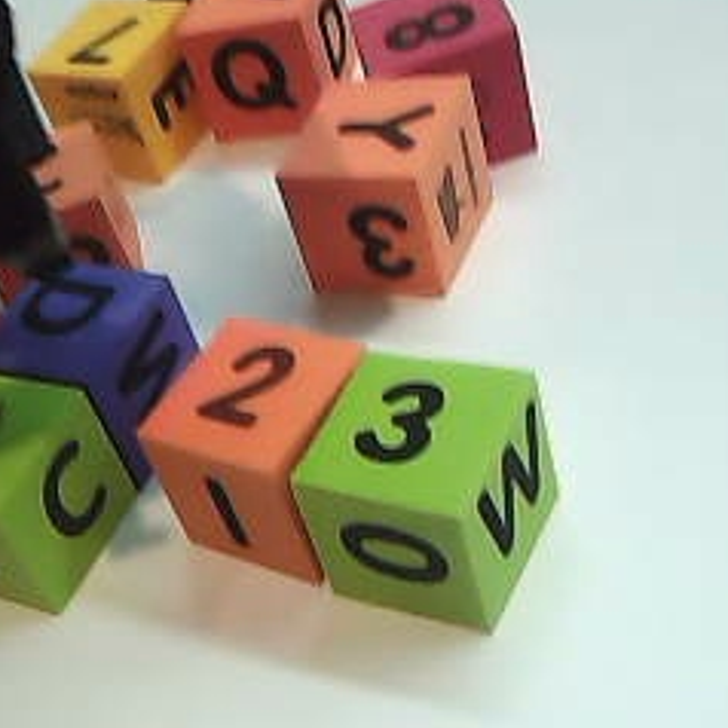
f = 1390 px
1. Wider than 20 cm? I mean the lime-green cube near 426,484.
no
